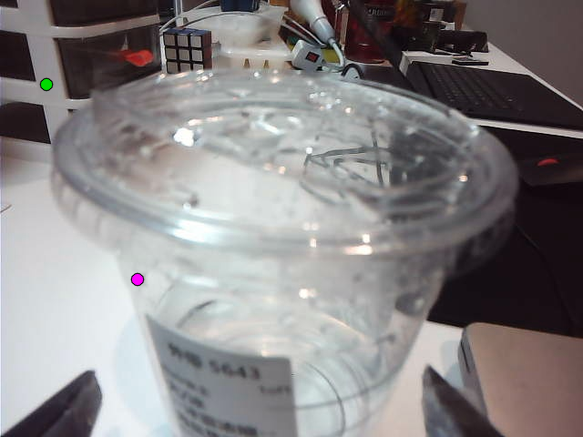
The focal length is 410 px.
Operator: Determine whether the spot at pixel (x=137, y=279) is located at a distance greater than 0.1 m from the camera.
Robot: yes
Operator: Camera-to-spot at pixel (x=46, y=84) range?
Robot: That's 0.303 m.
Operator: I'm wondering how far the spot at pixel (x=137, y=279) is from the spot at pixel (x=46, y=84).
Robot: Estimated: 0.179 m.
